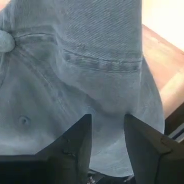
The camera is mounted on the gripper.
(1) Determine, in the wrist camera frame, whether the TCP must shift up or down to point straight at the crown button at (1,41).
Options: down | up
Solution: up
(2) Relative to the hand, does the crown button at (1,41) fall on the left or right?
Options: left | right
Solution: left
